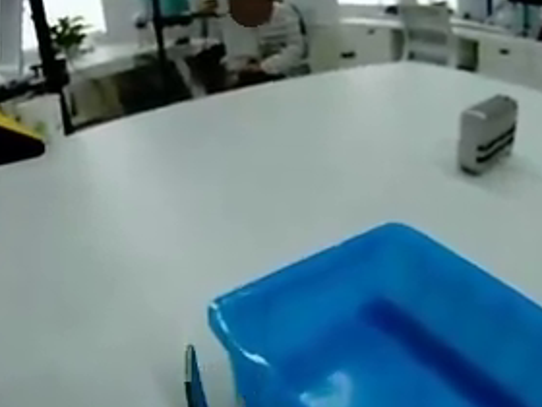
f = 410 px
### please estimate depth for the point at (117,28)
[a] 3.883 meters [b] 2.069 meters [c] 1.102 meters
a

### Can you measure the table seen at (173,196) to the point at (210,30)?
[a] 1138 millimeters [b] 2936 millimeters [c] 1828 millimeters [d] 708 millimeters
c

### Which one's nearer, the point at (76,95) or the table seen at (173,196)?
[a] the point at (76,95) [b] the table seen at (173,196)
b

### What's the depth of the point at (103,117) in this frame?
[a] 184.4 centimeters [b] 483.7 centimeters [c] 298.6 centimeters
c

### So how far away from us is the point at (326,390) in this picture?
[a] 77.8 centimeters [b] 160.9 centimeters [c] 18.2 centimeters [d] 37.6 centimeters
c

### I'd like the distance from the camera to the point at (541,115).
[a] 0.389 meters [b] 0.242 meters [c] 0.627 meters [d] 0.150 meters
c

